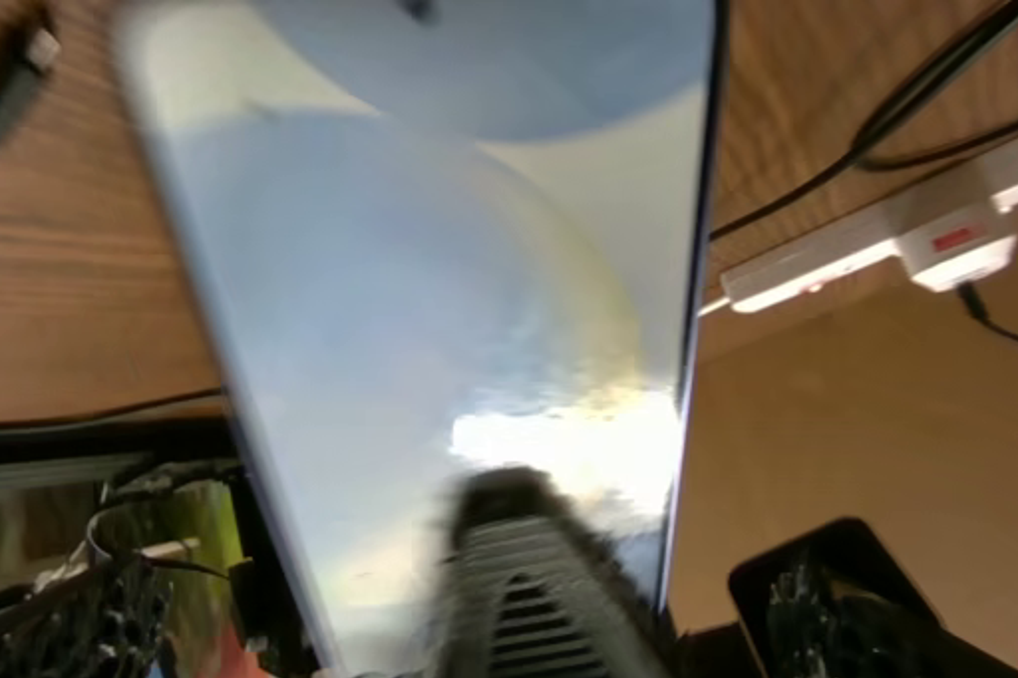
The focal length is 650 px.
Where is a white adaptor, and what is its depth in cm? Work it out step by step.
Position in the image: (941, 225)
Edges: (896, 195), (939, 289)
Span in the image = √((939 − 896)² + (289 − 195)²) = 103 px
Real span ≈ 6.0 cm
Distance from the camera = focal length × real span / span in the image = 650 × 6.0 / 103 = 37.9 cm
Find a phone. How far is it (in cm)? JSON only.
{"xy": [432, 158], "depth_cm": 8.2}
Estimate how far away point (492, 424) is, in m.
0.11
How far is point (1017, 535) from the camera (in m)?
0.65
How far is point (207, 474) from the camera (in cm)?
42.5
